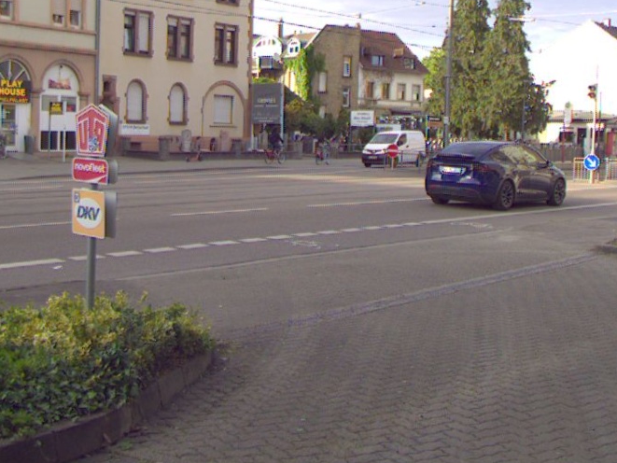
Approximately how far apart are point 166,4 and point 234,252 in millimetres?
36644

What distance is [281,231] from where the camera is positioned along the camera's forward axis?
15816mm

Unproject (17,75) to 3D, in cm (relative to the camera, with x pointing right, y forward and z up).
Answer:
(-1312, 3985, 672)

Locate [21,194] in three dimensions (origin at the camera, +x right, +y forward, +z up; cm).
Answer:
(-644, 2000, 78)

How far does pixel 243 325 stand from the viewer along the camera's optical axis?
823 cm

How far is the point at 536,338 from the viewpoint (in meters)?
7.86

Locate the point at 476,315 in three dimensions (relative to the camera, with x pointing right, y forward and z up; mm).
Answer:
(1560, 8983, -744)

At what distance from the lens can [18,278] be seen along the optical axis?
9880 mm

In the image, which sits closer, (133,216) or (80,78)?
(133,216)

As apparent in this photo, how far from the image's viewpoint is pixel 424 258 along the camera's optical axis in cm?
1296

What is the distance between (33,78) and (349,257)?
31.5 meters

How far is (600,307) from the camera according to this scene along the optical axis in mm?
9343

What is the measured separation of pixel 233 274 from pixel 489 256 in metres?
4.07

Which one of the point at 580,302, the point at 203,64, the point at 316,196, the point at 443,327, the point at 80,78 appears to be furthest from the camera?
the point at 203,64

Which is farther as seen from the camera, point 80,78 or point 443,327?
point 80,78

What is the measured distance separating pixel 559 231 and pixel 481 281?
663 cm

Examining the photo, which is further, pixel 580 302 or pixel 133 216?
pixel 133 216

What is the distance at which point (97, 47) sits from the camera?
4359 cm

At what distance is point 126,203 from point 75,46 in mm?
25522

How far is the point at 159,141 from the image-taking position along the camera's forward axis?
4367 centimetres

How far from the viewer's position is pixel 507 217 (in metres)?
19.8

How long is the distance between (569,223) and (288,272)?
29.0 ft

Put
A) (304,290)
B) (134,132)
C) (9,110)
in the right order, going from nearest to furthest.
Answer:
(304,290)
(9,110)
(134,132)
